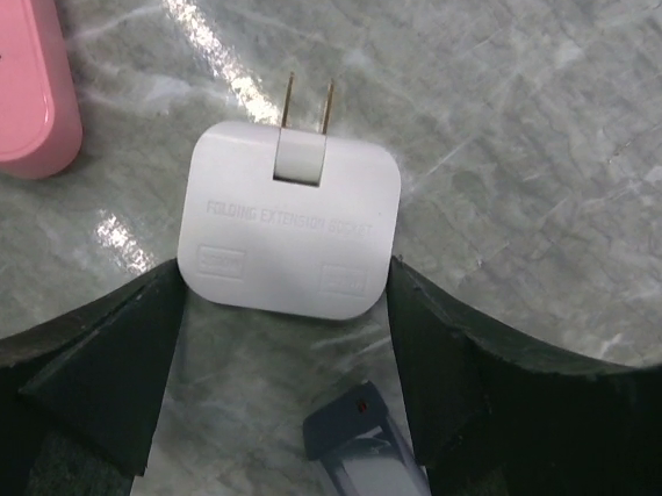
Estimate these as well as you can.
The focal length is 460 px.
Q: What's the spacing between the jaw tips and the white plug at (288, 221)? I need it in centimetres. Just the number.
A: 2.3
